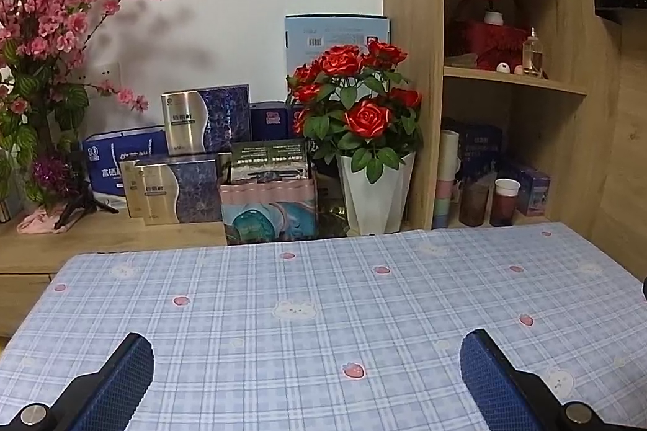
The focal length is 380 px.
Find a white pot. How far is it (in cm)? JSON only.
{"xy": [376, 203], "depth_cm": 80.1}
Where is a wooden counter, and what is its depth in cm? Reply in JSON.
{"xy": [15, 246], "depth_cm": 85.3}
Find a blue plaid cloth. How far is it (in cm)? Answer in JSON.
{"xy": [306, 345], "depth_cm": 50.7}
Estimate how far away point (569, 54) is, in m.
0.716
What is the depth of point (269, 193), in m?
0.761
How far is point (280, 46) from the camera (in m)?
0.965
